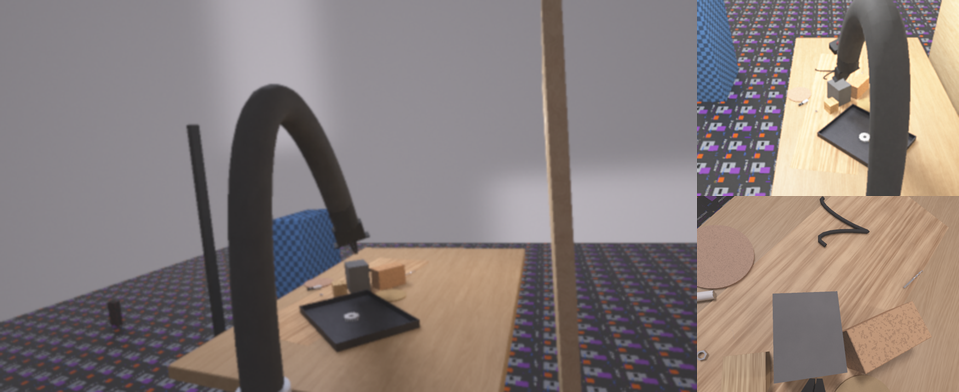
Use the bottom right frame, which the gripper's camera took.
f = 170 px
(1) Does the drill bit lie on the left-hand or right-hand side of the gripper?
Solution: Right
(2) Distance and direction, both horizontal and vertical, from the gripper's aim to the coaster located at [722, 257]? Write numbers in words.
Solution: Left: thirteen centimetres, up: nine centimetres
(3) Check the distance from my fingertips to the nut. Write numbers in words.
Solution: Fifteen centimetres
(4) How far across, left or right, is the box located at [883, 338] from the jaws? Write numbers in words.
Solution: Right: six centimetres
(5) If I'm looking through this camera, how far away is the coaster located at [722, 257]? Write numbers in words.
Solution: Twenty-three centimetres
